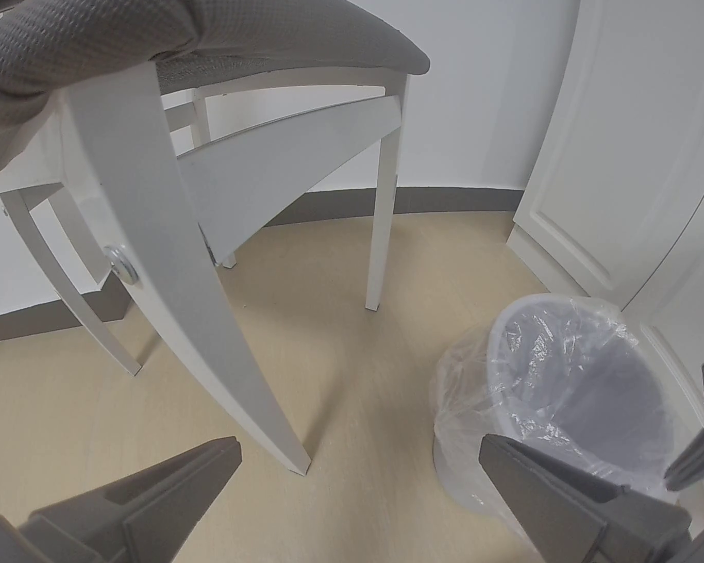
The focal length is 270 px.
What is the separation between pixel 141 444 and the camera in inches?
12.21

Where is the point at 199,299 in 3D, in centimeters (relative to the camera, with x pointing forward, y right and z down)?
(8.7, -5.4, 0.6)

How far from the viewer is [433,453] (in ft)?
1.097

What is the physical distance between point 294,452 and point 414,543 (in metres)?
0.214

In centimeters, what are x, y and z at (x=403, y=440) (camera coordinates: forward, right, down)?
(35.2, 7.7, 23.6)

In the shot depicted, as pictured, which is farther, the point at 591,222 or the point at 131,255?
the point at 591,222

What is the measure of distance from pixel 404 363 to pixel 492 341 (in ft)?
0.892

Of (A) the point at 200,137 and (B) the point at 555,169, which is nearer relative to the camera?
(A) the point at 200,137

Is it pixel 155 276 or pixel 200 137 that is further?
pixel 200 137

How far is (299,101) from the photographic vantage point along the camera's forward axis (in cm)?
57.8

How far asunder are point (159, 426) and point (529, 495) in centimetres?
49.7

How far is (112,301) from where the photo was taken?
0.463 m

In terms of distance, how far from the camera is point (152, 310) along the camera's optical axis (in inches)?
3.17

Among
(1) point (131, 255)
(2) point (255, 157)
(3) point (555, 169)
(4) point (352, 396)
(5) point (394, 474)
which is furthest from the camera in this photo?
(3) point (555, 169)

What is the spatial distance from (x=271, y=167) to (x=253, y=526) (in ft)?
1.329

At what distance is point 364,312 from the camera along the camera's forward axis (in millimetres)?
541

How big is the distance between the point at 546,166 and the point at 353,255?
0.554m

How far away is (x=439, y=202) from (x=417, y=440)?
754 millimetres

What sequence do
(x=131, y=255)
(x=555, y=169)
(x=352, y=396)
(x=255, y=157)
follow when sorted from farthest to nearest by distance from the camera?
(x=555, y=169) > (x=352, y=396) > (x=255, y=157) > (x=131, y=255)

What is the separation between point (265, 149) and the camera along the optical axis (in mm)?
105

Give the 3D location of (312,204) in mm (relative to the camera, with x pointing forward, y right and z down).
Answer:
(766, -115, -226)

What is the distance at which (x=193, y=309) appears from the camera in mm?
85

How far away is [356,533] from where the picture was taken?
253 mm
